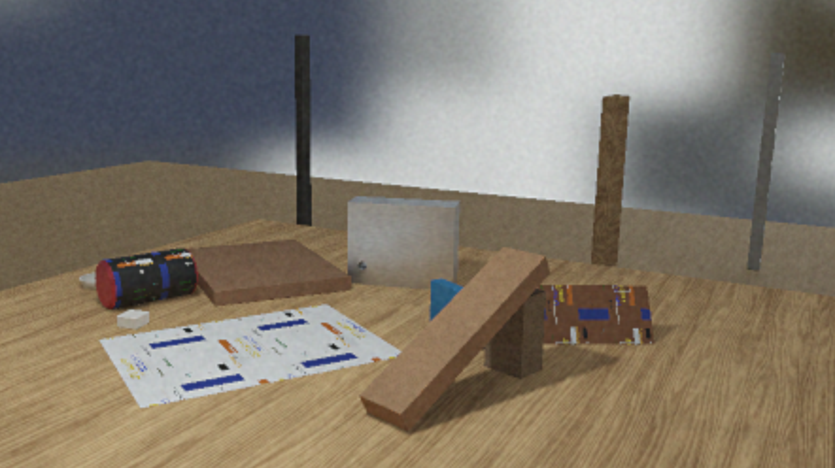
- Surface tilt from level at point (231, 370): 0 deg
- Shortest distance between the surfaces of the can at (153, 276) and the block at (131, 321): 3 cm
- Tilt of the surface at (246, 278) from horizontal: 1 deg
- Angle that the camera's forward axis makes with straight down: 77 deg
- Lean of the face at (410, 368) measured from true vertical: 63 deg
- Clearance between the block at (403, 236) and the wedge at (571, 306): 19 cm
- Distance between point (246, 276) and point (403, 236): 23 cm
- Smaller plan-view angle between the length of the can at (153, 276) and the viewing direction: 48 deg
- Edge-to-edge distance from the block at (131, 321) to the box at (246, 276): 10 cm
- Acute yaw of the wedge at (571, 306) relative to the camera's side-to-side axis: 4 deg
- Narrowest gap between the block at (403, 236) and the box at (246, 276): 1 cm
